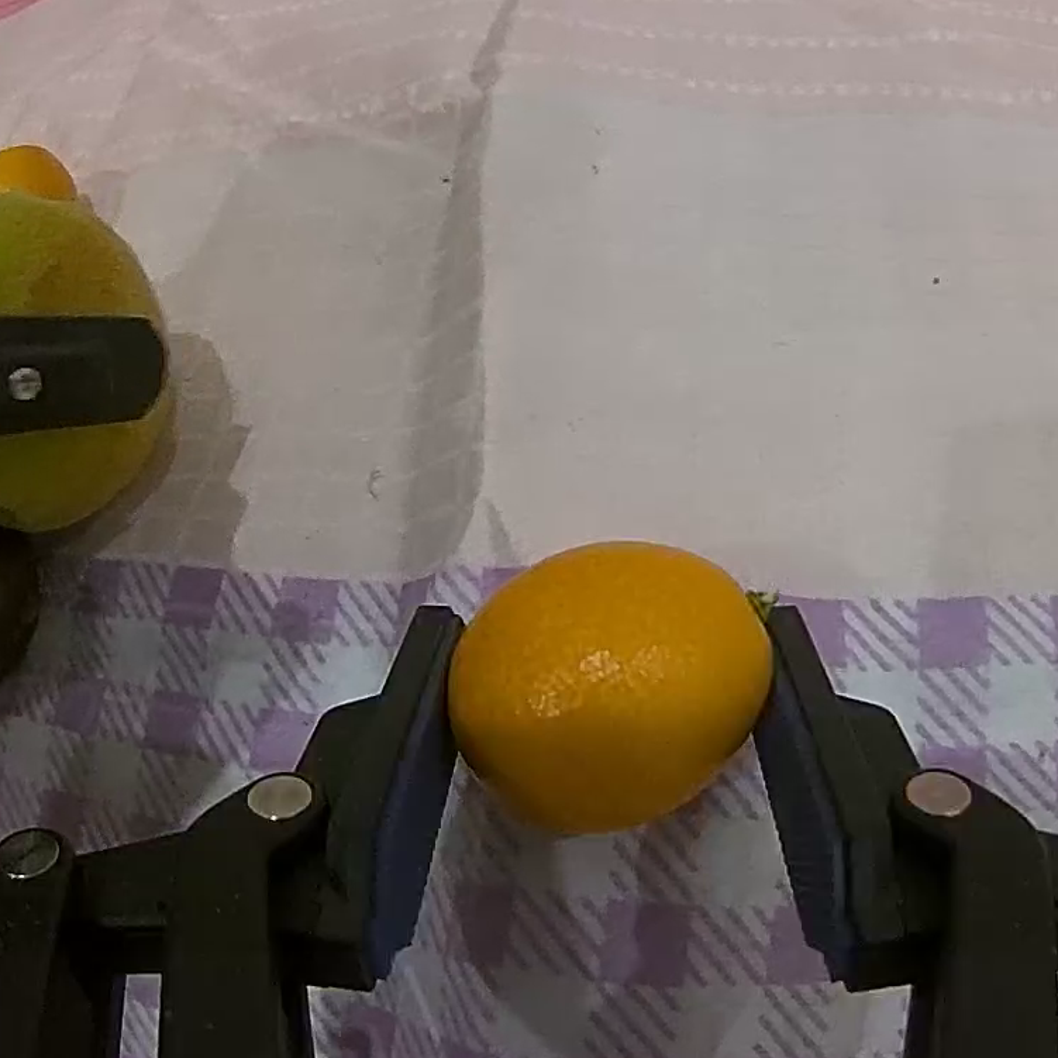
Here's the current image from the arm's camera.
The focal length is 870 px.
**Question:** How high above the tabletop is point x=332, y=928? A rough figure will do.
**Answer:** Approximately 3 inches

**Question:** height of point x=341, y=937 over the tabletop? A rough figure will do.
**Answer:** Approximately 3 inches

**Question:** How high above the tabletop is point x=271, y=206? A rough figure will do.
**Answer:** Approximately 0 inches

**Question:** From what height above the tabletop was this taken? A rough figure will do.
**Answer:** Approximately 6 inches

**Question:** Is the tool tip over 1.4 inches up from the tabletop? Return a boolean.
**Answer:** False

